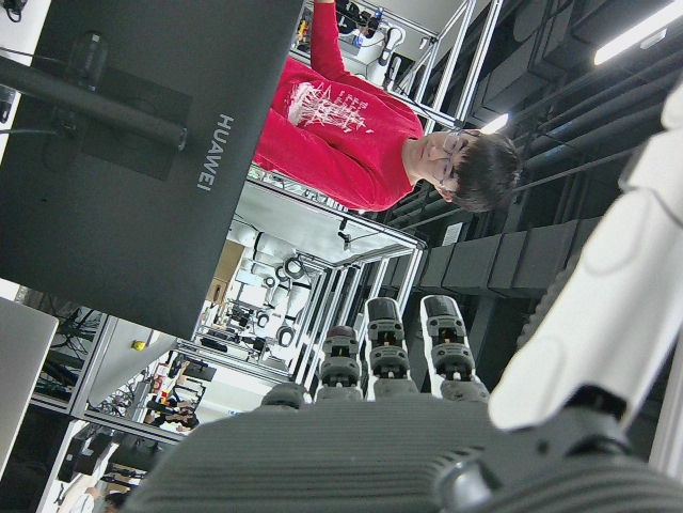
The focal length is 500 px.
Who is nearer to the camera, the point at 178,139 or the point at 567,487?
The point at 567,487
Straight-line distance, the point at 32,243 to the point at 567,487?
74.9 cm
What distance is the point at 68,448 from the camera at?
192.9 cm
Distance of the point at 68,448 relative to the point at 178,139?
181.8 cm
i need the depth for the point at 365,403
10.3 cm
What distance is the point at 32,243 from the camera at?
66.5 cm
